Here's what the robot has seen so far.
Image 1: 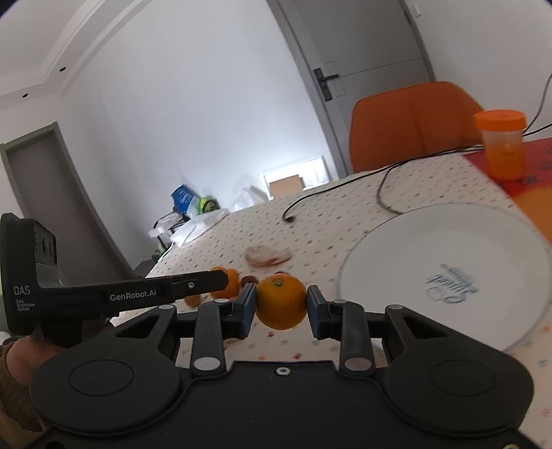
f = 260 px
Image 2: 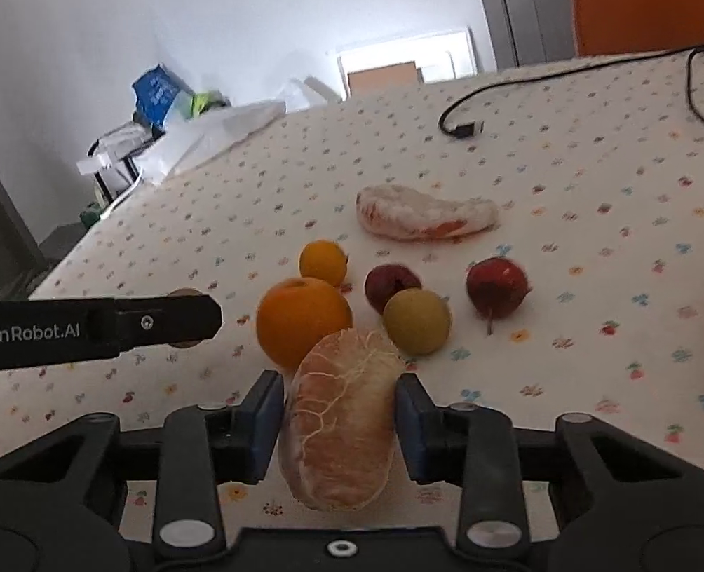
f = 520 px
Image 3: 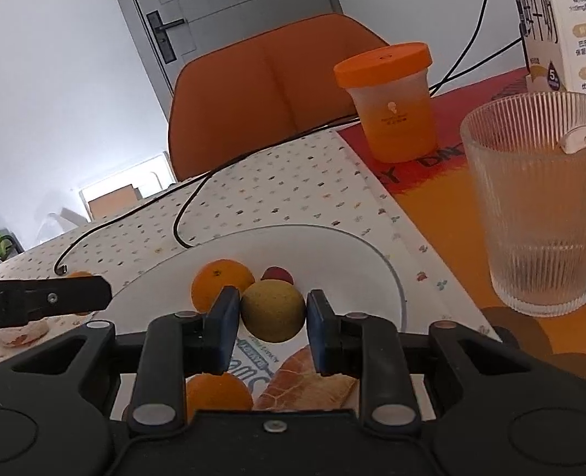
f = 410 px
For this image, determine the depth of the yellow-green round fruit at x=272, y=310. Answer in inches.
4.8 in
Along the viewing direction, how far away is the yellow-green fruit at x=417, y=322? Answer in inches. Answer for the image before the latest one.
7.6 in
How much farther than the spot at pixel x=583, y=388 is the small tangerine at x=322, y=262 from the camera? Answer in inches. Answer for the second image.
3.0 in
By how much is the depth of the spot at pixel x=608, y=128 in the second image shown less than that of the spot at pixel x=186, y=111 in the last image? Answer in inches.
14.5 in
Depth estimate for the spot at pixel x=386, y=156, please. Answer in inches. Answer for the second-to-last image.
14.7 in
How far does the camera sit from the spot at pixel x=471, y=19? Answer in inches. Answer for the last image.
29.6 in
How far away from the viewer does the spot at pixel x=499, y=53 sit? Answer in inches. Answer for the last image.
27.3 in
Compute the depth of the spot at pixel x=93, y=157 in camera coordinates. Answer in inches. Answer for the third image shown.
62.7 in
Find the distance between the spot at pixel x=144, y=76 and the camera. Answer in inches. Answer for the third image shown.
58.6 in
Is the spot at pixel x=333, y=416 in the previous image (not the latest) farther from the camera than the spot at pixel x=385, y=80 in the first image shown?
no
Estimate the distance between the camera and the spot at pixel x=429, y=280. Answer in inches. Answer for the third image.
8.9 in
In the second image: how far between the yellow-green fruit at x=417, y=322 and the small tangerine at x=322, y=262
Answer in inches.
2.7 in
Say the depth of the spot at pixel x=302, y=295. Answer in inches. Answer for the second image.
8.0 in
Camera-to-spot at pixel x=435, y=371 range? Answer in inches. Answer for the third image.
3.2 in
